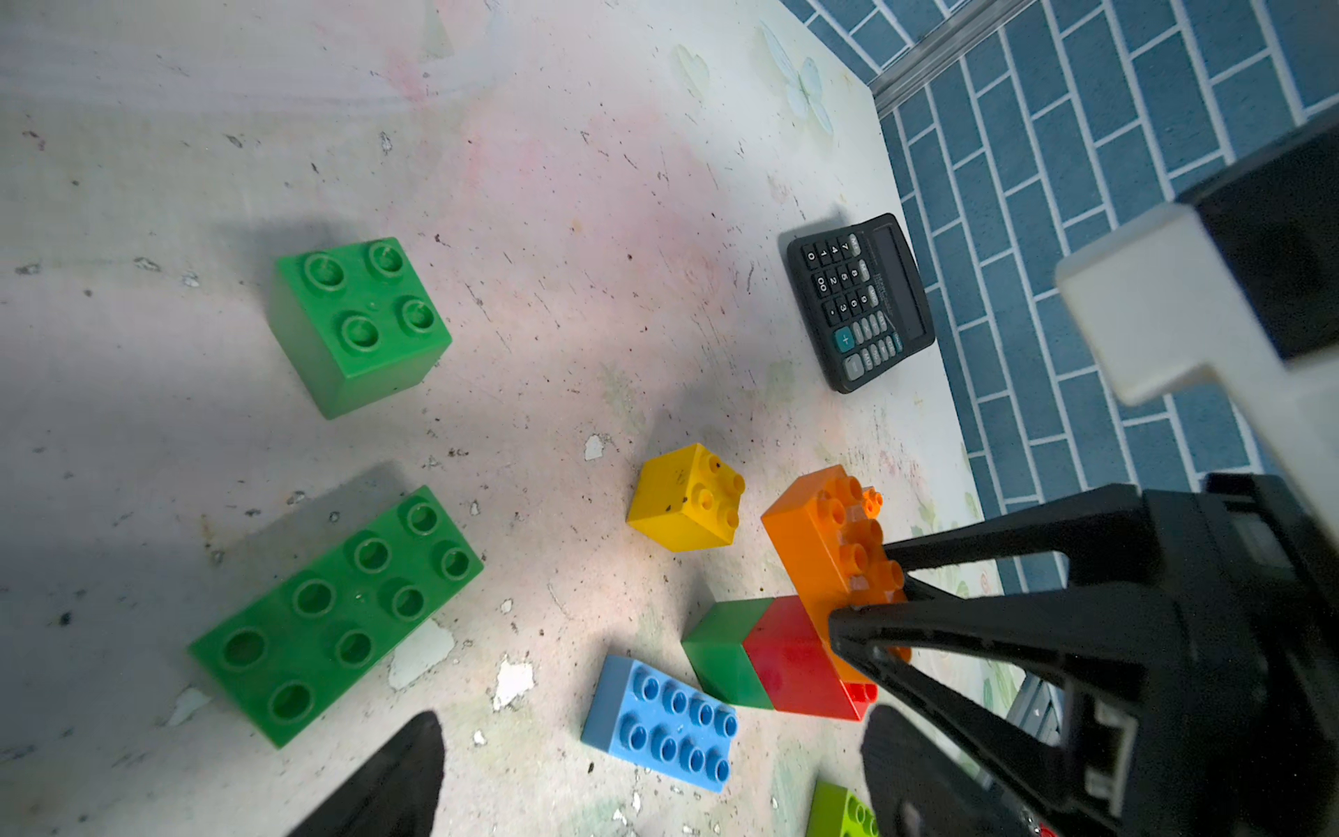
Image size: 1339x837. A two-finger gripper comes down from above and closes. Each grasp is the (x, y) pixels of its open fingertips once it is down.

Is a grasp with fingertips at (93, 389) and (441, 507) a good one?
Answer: No

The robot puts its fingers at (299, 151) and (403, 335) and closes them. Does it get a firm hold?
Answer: No

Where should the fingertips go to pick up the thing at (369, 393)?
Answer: [[189, 261], [479, 406]]

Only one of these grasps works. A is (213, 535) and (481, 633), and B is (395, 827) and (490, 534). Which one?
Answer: A

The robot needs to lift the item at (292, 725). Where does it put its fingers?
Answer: [[292, 523], [409, 671]]

